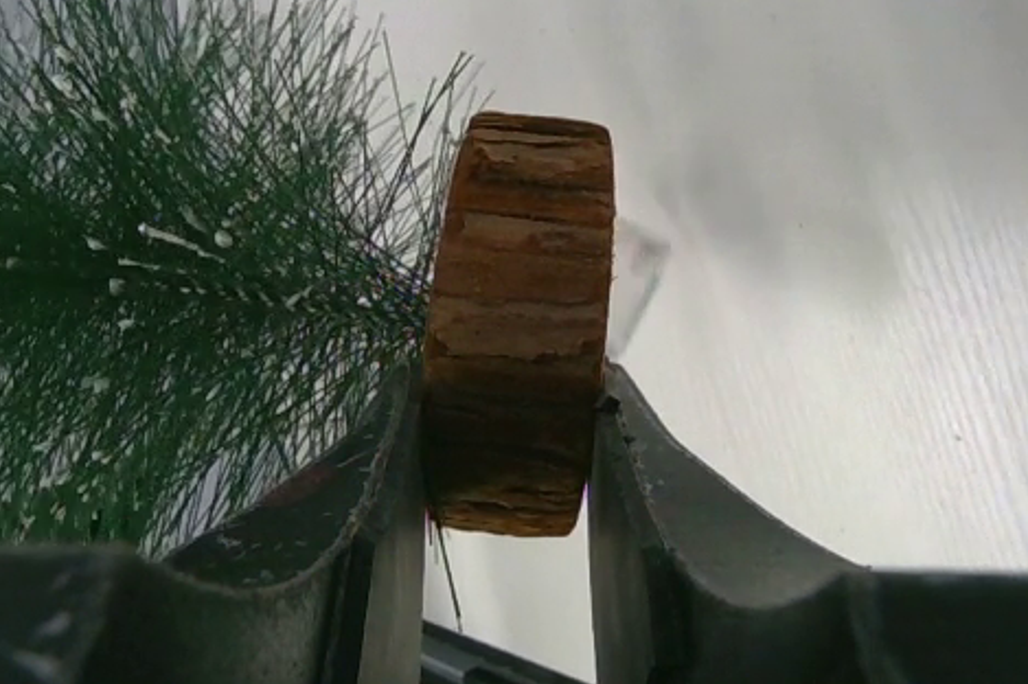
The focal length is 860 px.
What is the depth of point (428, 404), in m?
0.125
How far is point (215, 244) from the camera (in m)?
0.168
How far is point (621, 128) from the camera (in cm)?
33.2
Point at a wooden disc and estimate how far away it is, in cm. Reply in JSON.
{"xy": [520, 318], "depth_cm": 12.5}
